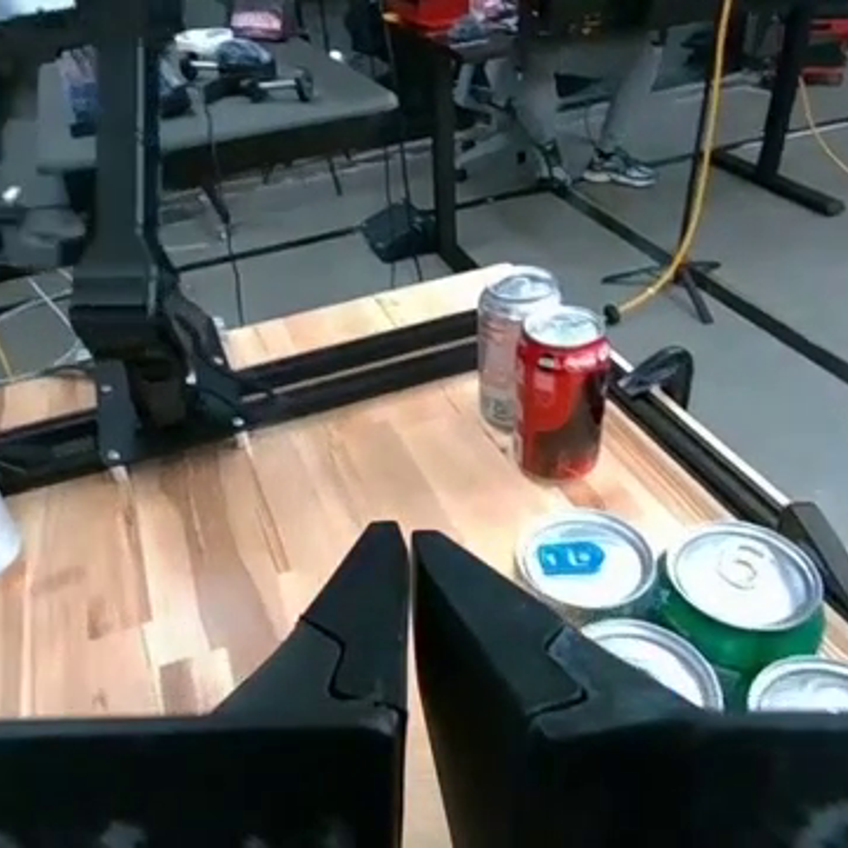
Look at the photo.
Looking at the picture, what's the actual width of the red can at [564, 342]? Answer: 6.2 centimetres
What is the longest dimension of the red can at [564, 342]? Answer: 13.0 centimetres
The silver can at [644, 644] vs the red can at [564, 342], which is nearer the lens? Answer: the silver can
